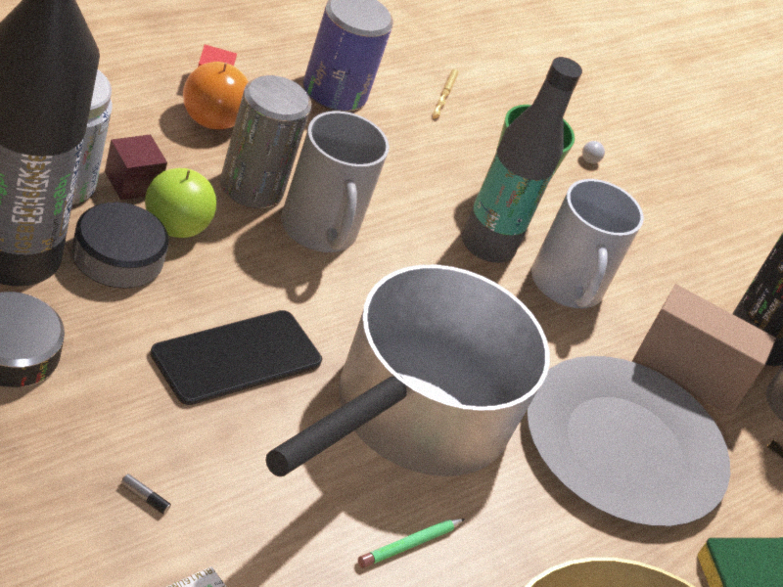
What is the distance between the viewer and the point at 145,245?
141.5cm

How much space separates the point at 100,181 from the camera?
1509 millimetres

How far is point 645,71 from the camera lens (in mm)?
1921

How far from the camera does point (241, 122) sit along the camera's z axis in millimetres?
1485

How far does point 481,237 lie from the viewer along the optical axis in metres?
1.571

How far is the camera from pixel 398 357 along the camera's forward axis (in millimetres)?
1449

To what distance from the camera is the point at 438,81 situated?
70.23 inches

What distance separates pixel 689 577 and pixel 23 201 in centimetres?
66.2

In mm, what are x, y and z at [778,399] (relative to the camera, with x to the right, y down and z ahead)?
(383, 105, 1538)

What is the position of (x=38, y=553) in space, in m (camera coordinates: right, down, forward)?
(-0.272, 0.200, 1.198)

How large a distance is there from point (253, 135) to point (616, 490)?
1.558ft

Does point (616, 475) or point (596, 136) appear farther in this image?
point (596, 136)

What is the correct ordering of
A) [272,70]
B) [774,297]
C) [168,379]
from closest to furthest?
[168,379] < [774,297] < [272,70]

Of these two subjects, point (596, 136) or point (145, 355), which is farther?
point (596, 136)

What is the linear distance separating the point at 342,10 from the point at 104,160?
302 mm

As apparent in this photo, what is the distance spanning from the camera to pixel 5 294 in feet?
4.349

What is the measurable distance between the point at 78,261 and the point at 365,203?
0.281 m
